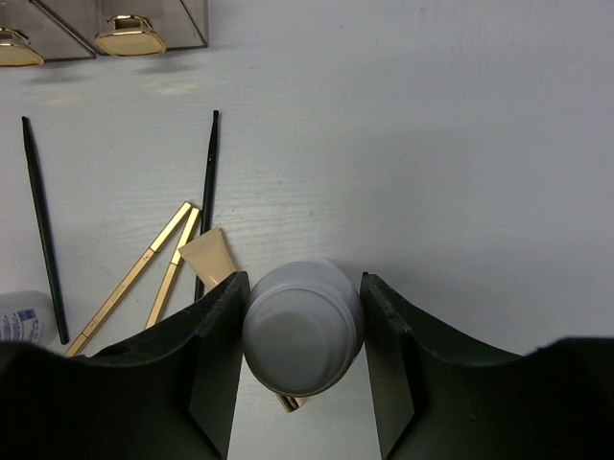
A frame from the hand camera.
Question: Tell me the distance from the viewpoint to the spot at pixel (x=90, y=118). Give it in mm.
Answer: 263 millimetres.

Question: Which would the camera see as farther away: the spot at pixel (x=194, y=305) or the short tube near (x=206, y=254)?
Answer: The short tube near (x=206, y=254).

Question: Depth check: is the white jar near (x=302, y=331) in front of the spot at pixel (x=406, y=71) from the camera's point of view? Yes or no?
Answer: Yes.

